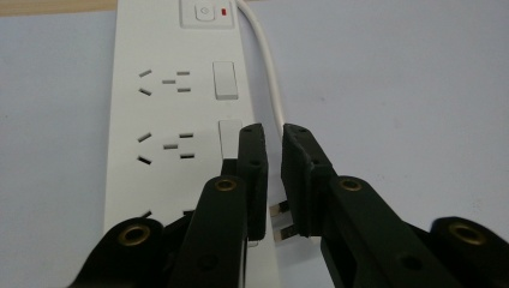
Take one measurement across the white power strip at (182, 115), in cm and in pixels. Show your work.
True span ~ 8.5 cm
Edges: (110, 112), (253, 119)
Span in the image = sqrt((253 - 110)**2 + (119 - 112)**2) = 143 px
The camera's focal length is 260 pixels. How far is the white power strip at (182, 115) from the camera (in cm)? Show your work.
Distance = focal length * true span / span in the image = 260 * 8.5 / 143 = 15.5 cm
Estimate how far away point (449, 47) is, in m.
0.260
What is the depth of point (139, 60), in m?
0.169
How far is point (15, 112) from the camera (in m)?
0.167
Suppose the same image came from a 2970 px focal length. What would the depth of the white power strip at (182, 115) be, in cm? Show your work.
Distance = focal length * true span / span in the image = 2970 * 8.5 / 143 = 176.5 cm
